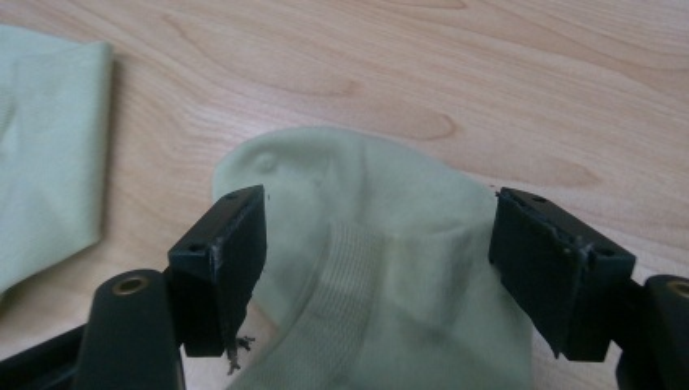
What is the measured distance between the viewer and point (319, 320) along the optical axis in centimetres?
8.8

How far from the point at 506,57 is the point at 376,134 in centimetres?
6.5

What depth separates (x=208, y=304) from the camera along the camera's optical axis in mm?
66

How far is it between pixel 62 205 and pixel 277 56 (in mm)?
95

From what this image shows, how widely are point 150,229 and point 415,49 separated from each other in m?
0.124

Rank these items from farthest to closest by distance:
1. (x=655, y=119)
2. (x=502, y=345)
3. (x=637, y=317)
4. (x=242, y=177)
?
(x=655, y=119), (x=242, y=177), (x=502, y=345), (x=637, y=317)

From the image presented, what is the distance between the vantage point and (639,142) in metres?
0.127

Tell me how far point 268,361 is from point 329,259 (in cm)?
2.9

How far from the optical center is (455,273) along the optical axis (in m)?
0.091

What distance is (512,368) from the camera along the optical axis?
0.269 ft

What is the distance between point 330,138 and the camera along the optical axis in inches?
4.26

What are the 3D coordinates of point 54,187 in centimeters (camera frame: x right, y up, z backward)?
(-9.5, 0.2, -11.5)

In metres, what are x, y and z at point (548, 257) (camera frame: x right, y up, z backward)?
(0.042, -0.013, -0.072)

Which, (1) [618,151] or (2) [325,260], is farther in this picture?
(1) [618,151]

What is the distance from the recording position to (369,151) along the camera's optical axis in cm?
10.6

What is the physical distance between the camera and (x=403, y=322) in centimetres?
8.8

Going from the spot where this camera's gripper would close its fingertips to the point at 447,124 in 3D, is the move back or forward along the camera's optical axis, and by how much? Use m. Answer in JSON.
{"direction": "forward", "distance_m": 0.020}

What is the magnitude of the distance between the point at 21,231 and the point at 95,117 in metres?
0.044

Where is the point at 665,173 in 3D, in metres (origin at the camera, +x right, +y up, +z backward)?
(0.112, 0.007, -0.122)

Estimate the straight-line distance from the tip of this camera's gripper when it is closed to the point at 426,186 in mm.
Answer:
21

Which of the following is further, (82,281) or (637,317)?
(82,281)

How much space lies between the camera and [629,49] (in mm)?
143

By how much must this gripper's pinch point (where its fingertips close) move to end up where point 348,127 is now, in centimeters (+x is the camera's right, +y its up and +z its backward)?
(-0.7, 3.2, -2.1)

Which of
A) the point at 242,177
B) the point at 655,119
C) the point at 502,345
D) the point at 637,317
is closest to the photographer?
the point at 637,317

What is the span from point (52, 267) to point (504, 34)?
19.2 cm

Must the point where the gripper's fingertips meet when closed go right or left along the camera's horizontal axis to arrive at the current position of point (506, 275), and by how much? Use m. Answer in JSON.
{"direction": "right", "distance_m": 0.031}
